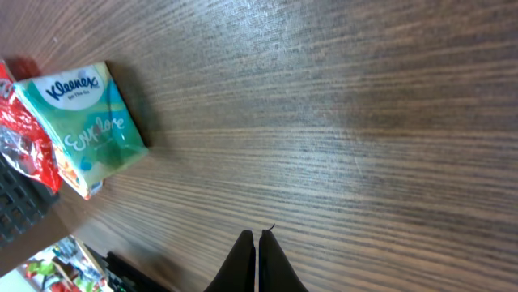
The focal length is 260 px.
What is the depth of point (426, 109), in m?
0.082
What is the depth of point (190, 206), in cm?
21.6
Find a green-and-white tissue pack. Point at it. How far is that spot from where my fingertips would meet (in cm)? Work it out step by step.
Where the fingertips would meet: at (255, 242), depth: about 9.5 cm
Green-and-white tissue pack: at (73, 100), depth: about 16.5 cm
Forward = object depth - fingertip depth = 16.5 - 9.5 = 7.0 cm
Right of the fingertips: about -11.6 cm
Down from the fingertips: about -6.4 cm
Distance = sqrt(forward^2 + right^2 + down^2) = sqrt(7.0^2 + (-11.6)^2 + (-6.4)^2) = 15.0 cm
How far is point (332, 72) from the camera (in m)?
0.094
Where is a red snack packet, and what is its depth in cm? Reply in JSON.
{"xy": [26, 143], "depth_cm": 31.6}
